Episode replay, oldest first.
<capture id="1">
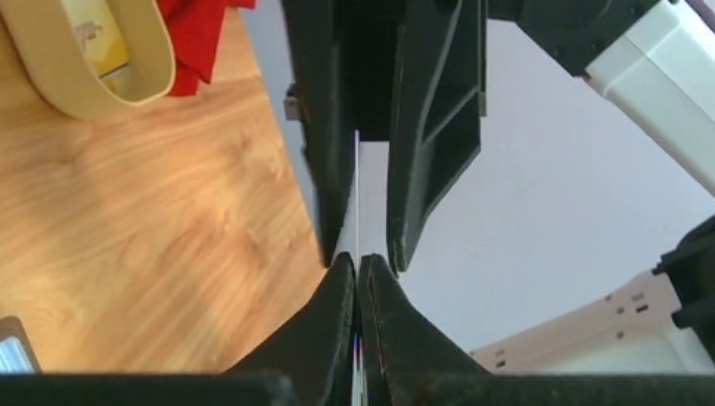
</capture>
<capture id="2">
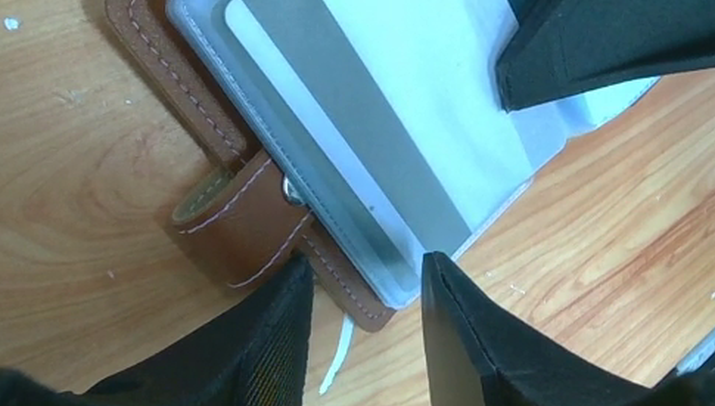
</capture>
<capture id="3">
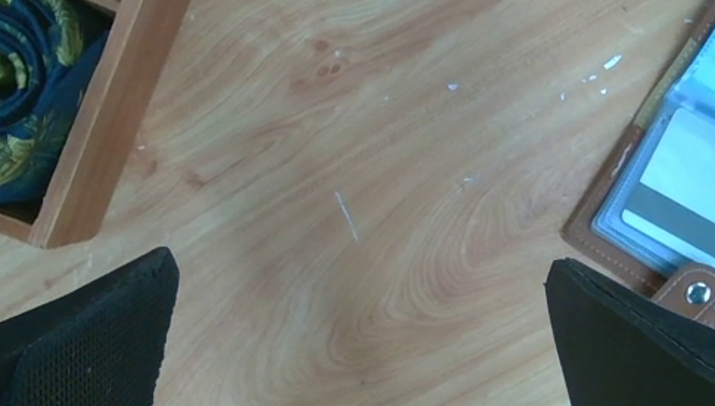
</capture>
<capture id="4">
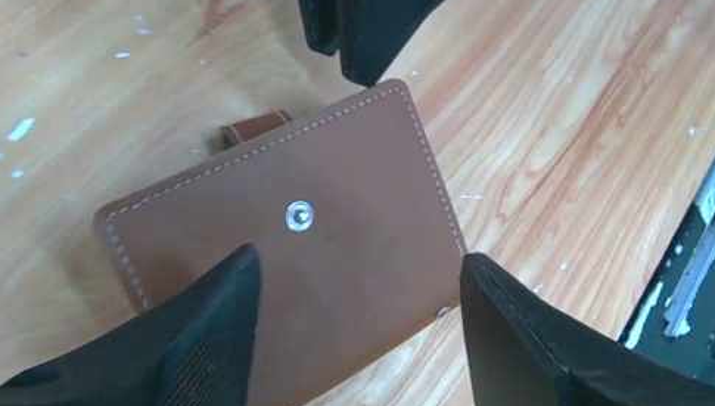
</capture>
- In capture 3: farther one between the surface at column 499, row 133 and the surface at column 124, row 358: The surface at column 499, row 133
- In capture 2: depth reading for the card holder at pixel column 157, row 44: 11.9 centimeters
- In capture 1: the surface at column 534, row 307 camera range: 79.8 centimeters
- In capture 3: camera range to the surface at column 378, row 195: 27.2 centimeters
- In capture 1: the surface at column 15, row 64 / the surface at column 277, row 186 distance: 34.6 centimeters
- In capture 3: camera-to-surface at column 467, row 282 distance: 27.4 centimeters
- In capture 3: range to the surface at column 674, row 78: 26.6 centimeters
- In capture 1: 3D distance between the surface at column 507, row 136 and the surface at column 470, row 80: 53.3 centimeters
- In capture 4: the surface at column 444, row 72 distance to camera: 25.3 centimeters
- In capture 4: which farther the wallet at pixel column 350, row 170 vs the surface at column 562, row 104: The surface at column 562, row 104
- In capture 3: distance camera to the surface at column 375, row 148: 27.1 centimeters
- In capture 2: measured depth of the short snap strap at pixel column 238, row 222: 13.0 centimeters
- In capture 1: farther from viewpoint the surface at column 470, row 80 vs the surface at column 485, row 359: The surface at column 485, row 359
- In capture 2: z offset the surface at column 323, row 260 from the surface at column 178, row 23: 3.6 centimeters
